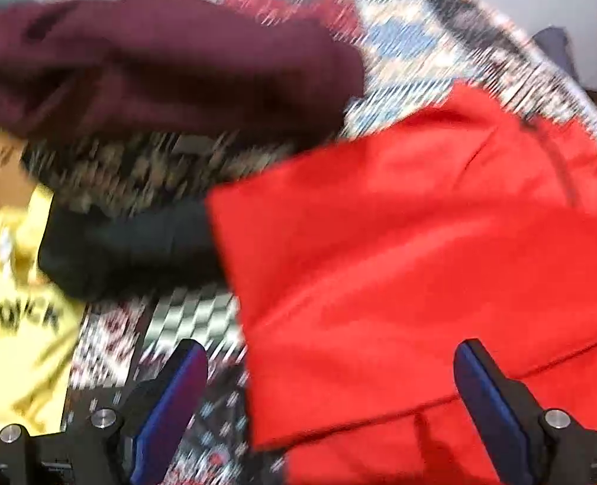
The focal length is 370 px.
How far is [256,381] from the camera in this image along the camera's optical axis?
19.9 cm

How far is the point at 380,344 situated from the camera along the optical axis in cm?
20.7

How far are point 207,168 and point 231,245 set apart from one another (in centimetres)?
5.4

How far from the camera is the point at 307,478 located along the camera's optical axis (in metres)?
0.166

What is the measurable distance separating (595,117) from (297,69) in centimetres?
57.6

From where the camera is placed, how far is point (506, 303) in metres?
0.217

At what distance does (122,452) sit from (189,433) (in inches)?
7.13

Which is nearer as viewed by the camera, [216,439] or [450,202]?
[216,439]

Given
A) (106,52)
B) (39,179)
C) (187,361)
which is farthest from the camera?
(39,179)

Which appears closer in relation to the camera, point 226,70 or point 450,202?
point 226,70

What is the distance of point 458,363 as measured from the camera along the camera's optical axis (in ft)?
0.331

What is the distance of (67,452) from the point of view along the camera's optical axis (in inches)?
2.32

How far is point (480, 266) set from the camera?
23.5 centimetres

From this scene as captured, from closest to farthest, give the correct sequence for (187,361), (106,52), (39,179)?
(187,361), (106,52), (39,179)

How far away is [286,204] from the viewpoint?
23.5 cm

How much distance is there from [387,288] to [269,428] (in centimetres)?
11.6

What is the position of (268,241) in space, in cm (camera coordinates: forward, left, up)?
(23.4, 2.0, 0.1)

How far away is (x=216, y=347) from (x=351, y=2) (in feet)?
2.063

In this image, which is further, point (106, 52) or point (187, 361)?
point (106, 52)

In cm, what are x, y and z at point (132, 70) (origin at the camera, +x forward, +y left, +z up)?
(16.6, 9.1, 9.3)

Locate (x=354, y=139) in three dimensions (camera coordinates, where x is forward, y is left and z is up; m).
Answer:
(0.294, -0.046, 0.087)

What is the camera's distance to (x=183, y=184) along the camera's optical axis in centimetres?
23.6

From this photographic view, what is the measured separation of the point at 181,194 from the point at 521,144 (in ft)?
1.014
